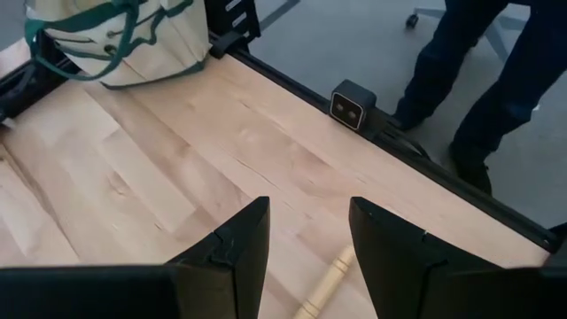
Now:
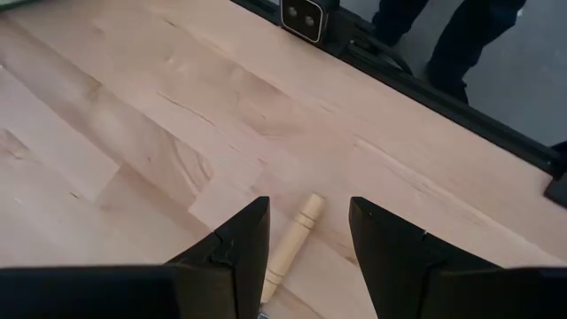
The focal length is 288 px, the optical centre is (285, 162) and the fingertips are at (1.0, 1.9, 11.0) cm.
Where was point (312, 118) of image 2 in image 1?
[349, 186]
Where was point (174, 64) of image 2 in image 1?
[244, 135]
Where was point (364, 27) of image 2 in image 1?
[393, 122]
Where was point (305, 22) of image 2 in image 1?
[348, 115]
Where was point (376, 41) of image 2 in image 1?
[400, 132]
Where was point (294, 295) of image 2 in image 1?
out of view
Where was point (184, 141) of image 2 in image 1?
[247, 193]
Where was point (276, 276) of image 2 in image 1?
[315, 309]
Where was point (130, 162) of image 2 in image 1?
[204, 205]
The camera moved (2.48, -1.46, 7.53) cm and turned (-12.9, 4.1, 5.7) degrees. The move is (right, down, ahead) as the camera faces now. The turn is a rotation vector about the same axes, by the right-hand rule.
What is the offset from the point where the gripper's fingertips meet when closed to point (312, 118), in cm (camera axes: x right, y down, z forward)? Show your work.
Match in image 1: (349, 186)
Lens distortion: small
With the camera's turn undone = (349, 186) rotated by (12.9, -4.1, -5.7) degrees = (327, 116)
Parallax in x = 327 - 312 = 15 px
Pixels from centre = 327 - 285 = 42 px
Depth = (focal length * move right - pixels from centre * move ahead) / parallax = (288 * 2.48 - 42 * 7.53) / 15 = (714.24 - 316.26) / 15 = 397.98 / 15 = 26.5 cm
Right of the camera = (x - centre x) * depth / focal length = (312 - 285) * 26.5 / 288 = 2.5 cm
Down from the camera = (y - centre y) * depth / focal length = (118 - 162) * 26.5 / 288 = -4.0 cm
Offset = (right, down, depth) - fingertips = (2.5, -4.0, 26.5) - (1.0, 1.9, 11.0) = (1.5, -5.9, 15.5) cm
Would closing now pinch that exact spot? no
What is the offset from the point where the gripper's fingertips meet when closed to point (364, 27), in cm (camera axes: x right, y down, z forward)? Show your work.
Match in image 1: (393, 122)
Lens distortion: small, but the point shifts too little to triangulate reliably
Depth by eye: about 24.0 cm
Right of the camera: about 6.6 cm
Down from the camera: about -11.4 cm
Offset = (right, down, depth) - fingertips = (6.6, -11.4, 24.0) - (1.0, 1.9, 11.0) = (5.6, -13.3, 13.0) cm
Would closing now pinch that exact spot? no
